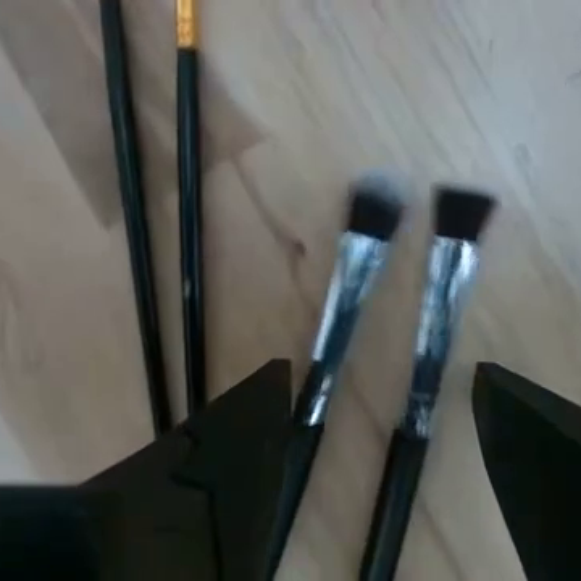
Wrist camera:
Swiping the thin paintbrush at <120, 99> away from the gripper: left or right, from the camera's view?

Left.

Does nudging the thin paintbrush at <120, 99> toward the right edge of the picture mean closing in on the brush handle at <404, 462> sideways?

Yes.

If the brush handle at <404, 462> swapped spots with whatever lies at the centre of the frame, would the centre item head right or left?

Right.

